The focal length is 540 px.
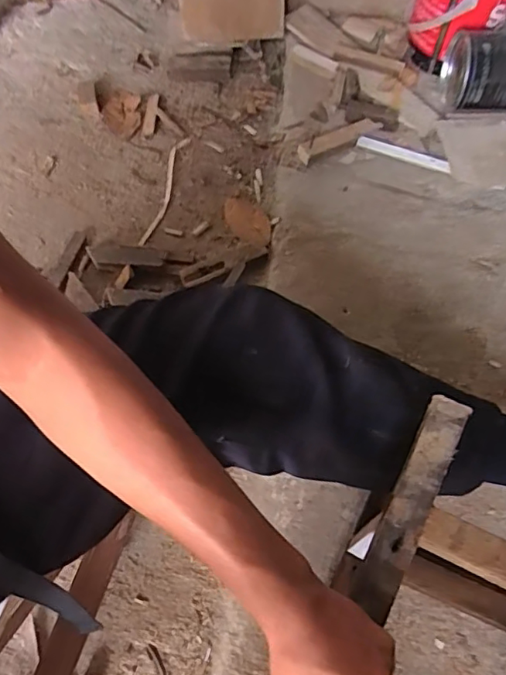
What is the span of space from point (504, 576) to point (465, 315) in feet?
1.426

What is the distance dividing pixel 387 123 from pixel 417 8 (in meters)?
0.214

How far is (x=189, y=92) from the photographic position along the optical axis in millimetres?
1023

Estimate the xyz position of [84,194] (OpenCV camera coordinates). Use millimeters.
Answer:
(-271, -224, 908)

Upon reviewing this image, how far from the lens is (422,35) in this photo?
98.8 cm

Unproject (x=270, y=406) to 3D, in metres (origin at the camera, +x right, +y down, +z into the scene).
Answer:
(0.015, 0.063, 0.484)

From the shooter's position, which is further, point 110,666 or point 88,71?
point 88,71

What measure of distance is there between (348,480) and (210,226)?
489 mm

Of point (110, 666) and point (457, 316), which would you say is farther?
point (457, 316)

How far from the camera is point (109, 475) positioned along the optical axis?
0.348m

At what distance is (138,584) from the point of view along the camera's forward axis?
624 mm

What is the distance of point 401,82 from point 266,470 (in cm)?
75.3

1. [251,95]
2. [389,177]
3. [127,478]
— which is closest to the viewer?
[127,478]

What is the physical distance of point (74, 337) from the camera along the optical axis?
12.69 inches

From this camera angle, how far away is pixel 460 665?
55.6cm

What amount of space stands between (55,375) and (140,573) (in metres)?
0.413

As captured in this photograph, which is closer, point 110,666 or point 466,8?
point 110,666

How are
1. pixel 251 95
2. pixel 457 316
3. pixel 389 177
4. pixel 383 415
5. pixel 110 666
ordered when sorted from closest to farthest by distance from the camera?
pixel 383 415 → pixel 110 666 → pixel 457 316 → pixel 389 177 → pixel 251 95

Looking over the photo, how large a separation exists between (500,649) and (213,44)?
1035mm

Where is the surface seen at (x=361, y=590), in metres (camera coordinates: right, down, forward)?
(0.085, 0.196, 0.402)

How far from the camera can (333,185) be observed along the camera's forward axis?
0.887m

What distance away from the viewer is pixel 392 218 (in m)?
0.863

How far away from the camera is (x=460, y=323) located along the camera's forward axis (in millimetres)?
766
